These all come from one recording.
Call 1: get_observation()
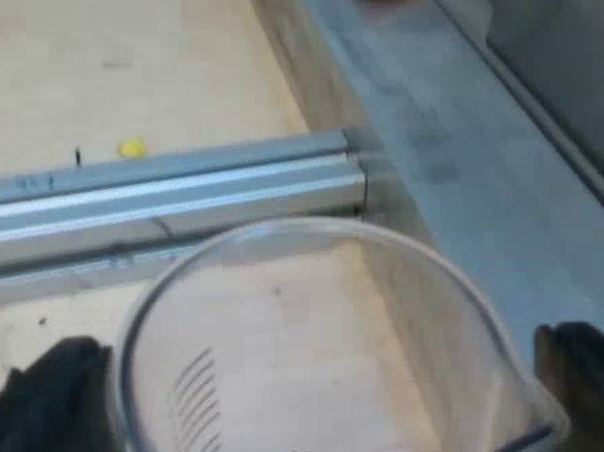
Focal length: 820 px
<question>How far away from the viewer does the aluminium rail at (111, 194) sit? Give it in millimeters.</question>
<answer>~260 millimeters</answer>
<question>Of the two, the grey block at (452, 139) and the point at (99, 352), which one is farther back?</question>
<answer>the grey block at (452, 139)</answer>
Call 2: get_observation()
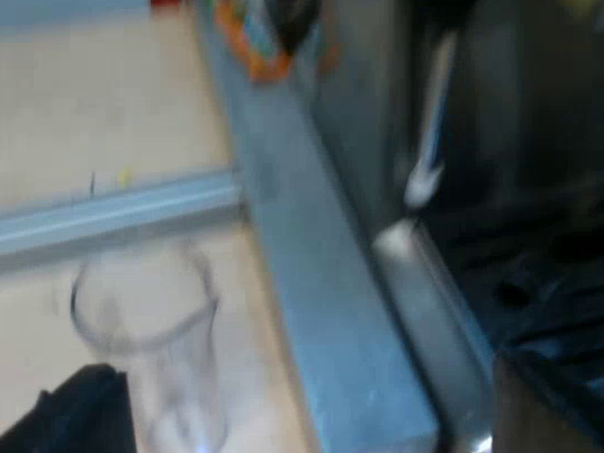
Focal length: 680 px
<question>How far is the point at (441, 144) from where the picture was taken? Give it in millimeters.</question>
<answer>~322 millimeters</answer>
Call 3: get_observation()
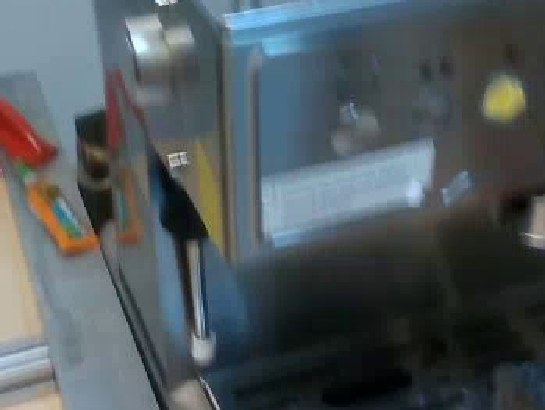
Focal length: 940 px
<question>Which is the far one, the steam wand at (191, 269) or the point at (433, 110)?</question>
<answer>the steam wand at (191, 269)</answer>
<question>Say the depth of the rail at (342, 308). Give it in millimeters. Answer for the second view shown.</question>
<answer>~322 millimeters</answer>
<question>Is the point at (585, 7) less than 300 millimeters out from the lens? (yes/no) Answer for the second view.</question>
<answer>yes</answer>
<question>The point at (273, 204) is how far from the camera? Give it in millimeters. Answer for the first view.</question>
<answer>~265 millimeters</answer>
